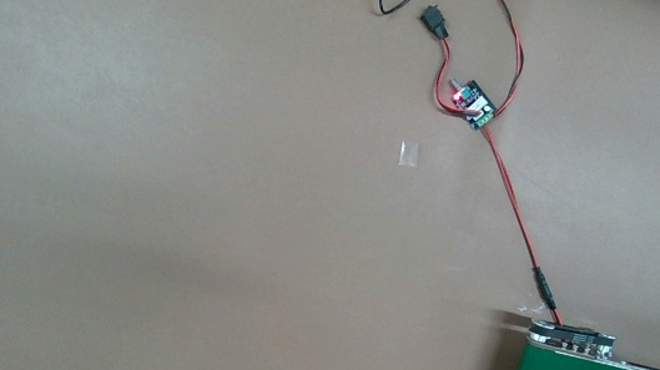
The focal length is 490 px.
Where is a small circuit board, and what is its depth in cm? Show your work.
Position in the image: (470, 97)
Opposite edges: (454, 81), (487, 122)
Size in pixels = √((487 - 454)² + (122 - 81)²) = 53 px
True size ≈ 6.3 cm
Distance = focal length · true size / size in pixels = 490 · 6.3 / 53 = 58.2 cm
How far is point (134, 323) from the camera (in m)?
0.592
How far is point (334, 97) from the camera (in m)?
0.571
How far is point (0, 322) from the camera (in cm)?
57.9
